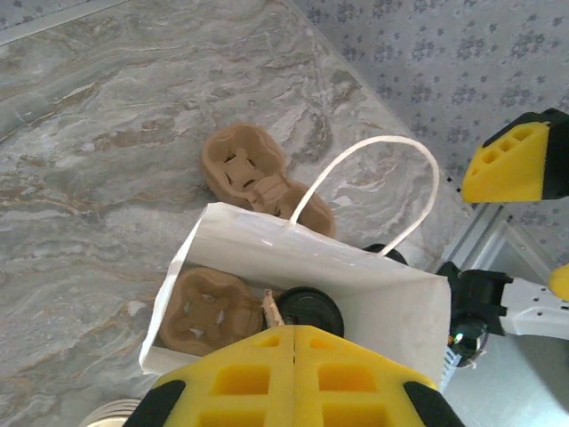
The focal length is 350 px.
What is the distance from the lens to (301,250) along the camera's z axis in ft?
1.011

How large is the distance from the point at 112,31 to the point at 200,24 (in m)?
0.150

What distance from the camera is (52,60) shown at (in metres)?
0.512

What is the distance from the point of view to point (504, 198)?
0.242 metres

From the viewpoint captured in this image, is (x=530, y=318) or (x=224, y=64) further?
(x=224, y=64)

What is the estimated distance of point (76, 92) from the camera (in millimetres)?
509

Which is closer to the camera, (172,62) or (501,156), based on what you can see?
(501,156)

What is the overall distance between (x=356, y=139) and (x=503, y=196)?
443mm

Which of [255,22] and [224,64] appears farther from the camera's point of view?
[255,22]

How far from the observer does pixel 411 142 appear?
0.814 ft

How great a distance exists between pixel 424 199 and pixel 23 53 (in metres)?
0.702

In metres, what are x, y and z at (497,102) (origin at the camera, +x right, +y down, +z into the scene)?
(0.381, -0.203, 0.631)

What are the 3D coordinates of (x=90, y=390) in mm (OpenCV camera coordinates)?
(-232, 207, 403)

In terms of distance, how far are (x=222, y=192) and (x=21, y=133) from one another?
0.284 meters

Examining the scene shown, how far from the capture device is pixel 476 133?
692 mm

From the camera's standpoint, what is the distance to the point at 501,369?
613 millimetres

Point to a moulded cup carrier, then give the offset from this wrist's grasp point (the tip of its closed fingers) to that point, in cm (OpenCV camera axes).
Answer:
[203, 311], offset (-11.6, 9.6, 37.4)

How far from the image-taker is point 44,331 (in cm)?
40.7
